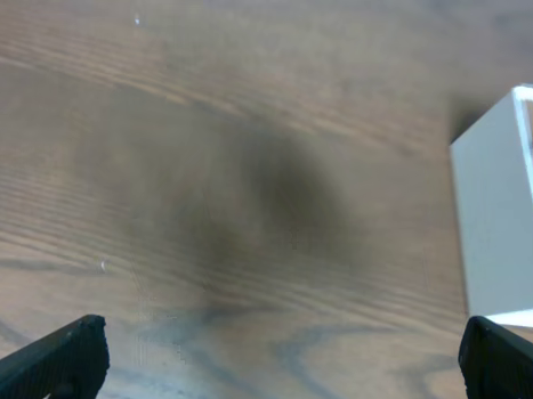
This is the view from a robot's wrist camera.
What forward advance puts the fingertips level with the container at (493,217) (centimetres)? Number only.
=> 20.6
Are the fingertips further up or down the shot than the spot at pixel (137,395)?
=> up
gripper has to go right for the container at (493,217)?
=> yes
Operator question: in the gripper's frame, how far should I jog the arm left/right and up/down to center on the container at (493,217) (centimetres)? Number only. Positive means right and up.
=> [18.1, -7.4]
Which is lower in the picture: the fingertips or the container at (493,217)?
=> the fingertips
